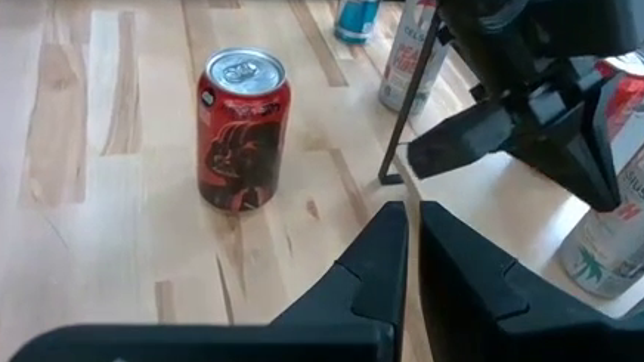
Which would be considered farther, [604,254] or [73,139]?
[73,139]

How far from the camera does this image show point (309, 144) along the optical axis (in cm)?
47.2

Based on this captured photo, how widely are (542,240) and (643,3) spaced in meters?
0.219

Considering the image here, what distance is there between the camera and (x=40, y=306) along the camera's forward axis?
1.086 ft

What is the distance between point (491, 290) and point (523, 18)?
216 millimetres

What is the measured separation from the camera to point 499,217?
1.256 ft

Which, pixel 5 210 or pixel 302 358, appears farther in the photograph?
pixel 5 210

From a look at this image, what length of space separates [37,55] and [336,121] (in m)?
0.300

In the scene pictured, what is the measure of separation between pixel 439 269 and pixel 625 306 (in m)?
0.343

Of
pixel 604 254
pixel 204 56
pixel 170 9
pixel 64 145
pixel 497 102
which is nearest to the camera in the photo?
pixel 497 102

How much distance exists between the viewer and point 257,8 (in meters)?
0.628

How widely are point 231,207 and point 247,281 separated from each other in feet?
0.204

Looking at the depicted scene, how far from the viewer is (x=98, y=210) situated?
1.261 ft

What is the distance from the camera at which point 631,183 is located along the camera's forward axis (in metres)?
0.291

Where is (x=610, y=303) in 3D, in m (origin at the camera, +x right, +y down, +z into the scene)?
(0.216, 0.092, 0.344)

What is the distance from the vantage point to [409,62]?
1.569 feet

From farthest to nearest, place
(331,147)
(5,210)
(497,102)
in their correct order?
1. (331,147)
2. (5,210)
3. (497,102)

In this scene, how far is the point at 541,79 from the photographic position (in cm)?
24.7

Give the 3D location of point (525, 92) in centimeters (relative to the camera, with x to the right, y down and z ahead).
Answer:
(11.1, -4.8, 25.0)

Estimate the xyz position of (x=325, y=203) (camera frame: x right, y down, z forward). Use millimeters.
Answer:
(4, 19, 425)

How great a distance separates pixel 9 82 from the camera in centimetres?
46.2

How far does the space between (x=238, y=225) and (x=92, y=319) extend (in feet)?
0.382

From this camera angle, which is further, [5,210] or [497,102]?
[5,210]
